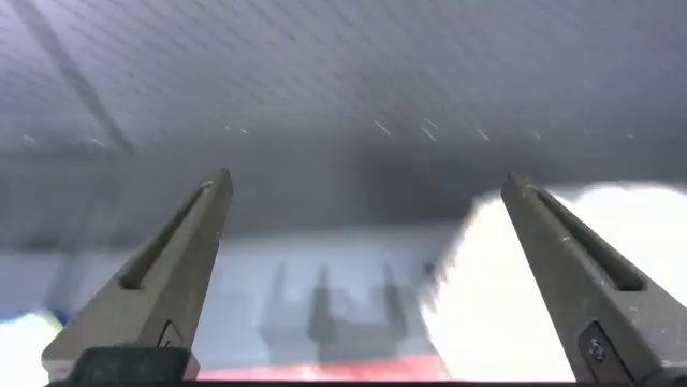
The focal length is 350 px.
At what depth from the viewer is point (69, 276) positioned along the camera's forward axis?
38.2 centimetres

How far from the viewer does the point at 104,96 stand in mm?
439

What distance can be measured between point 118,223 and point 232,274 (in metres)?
0.164

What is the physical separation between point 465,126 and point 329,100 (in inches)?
7.83

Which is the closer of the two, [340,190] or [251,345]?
[251,345]

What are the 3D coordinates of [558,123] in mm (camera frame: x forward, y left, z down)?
(496, -309, -110)

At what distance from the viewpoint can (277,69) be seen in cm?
42.5

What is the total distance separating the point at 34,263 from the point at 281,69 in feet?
1.160

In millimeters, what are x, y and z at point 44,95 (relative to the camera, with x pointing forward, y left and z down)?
(432, 363, -130)

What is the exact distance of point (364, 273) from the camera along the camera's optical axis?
373 mm

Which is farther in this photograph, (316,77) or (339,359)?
(316,77)

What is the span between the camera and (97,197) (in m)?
0.443

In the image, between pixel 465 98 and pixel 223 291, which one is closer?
pixel 223 291

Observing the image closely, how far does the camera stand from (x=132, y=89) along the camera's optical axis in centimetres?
43.4

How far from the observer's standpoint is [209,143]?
498 mm

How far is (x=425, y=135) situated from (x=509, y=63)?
136 millimetres

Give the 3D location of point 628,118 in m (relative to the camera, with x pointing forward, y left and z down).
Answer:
(0.498, -0.411, -0.118)

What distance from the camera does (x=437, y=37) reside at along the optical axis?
0.408 metres

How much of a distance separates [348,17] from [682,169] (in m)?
0.455

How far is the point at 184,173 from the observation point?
464mm

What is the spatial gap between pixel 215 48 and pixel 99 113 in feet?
0.616
